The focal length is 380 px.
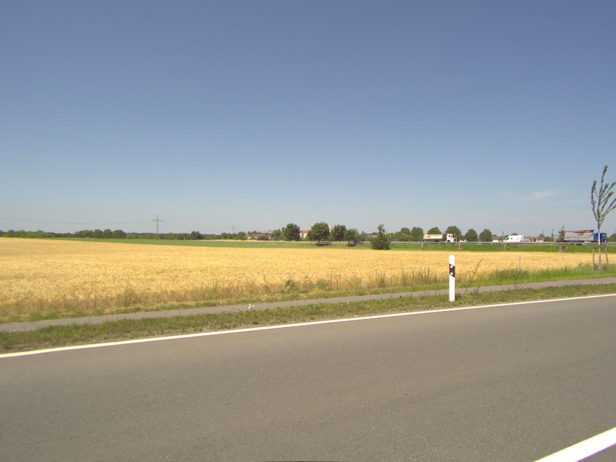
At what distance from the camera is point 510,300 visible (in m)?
8.61

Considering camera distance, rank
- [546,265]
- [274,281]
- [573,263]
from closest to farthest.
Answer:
[274,281] → [546,265] → [573,263]

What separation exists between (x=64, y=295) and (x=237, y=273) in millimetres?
5518

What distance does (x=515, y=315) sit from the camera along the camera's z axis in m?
6.99

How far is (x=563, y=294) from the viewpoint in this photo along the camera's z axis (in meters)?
9.59

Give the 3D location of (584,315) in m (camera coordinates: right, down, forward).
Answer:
(5.15, 1.51, 7.11)

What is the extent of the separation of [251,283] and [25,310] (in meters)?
6.96

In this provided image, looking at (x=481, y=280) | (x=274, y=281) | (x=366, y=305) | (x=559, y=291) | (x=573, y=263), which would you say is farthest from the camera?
(x=573, y=263)

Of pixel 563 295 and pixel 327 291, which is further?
pixel 327 291

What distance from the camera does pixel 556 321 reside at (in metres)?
6.51

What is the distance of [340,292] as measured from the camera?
1403 cm

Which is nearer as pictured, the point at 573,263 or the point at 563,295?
the point at 563,295

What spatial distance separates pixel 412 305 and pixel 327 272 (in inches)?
341

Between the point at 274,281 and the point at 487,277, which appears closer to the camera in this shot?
the point at 274,281

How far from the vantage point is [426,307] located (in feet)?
24.6

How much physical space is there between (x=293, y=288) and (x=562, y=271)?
52.7ft

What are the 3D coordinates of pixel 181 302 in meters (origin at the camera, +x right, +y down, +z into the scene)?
(-3.99, 2.15, 11.88)

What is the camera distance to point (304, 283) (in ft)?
50.4

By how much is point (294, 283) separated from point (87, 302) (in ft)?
23.9

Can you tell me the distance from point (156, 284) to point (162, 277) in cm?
134

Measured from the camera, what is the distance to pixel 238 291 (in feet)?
45.5

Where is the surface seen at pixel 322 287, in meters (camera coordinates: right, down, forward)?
(0.57, 2.21, 15.53)

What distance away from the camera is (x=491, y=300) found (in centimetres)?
837
